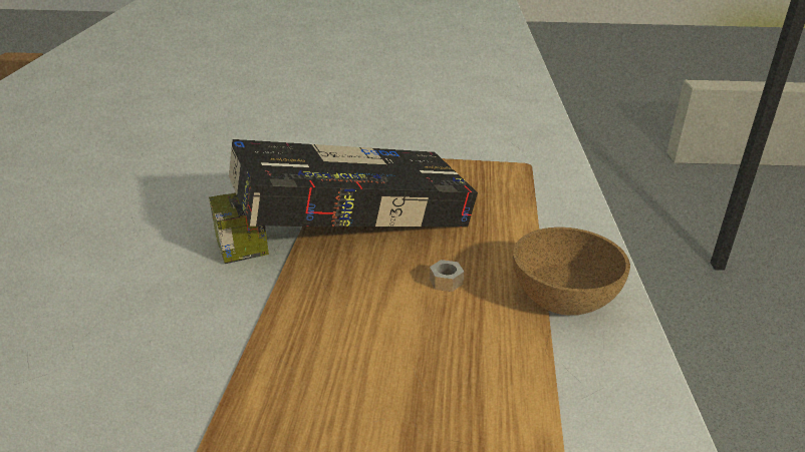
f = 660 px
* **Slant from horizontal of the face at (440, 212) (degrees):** 90 deg
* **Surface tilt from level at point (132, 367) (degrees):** 0 deg
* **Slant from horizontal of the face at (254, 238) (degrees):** 90 deg
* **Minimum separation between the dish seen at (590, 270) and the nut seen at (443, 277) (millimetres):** 42 millimetres
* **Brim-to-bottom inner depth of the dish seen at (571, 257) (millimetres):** 30 millimetres
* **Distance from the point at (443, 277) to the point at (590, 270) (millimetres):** 130 millimetres
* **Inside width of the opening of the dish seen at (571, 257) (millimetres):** 87 millimetres
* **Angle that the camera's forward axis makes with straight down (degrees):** 59 deg
